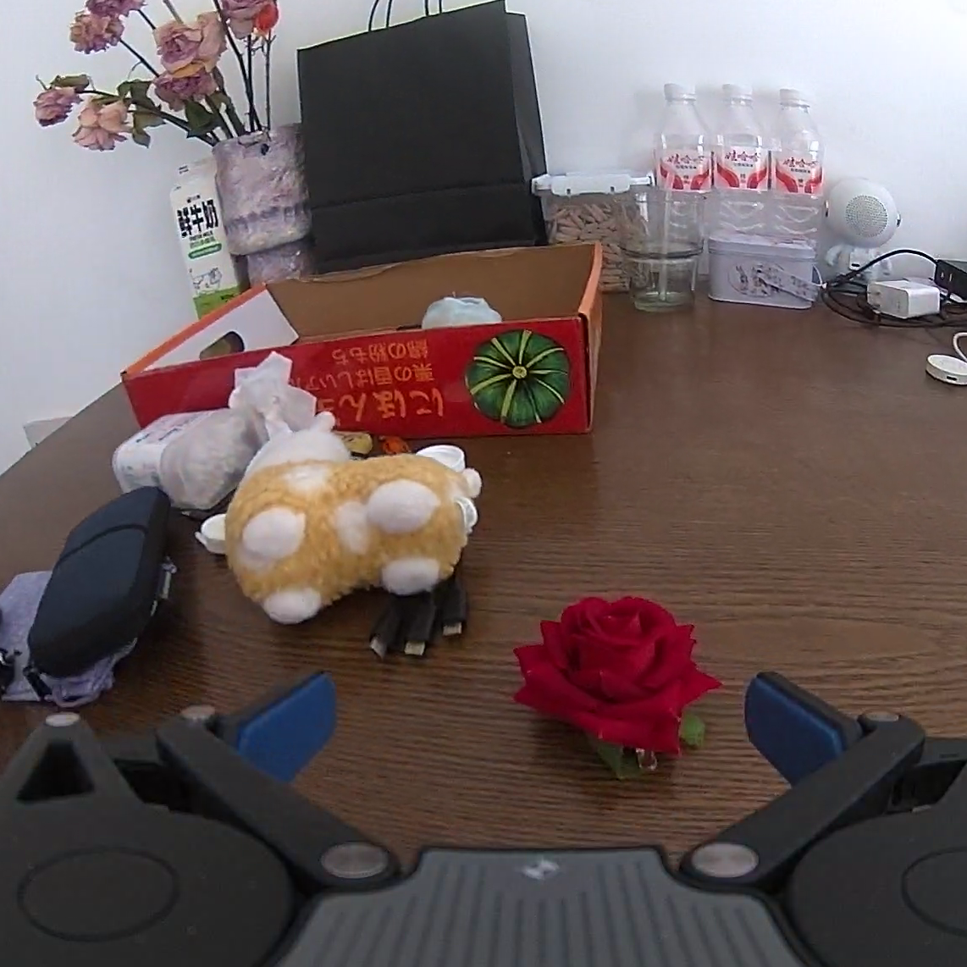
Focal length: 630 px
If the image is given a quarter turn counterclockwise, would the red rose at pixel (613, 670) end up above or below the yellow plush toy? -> above
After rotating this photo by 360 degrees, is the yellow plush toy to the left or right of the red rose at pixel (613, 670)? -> left
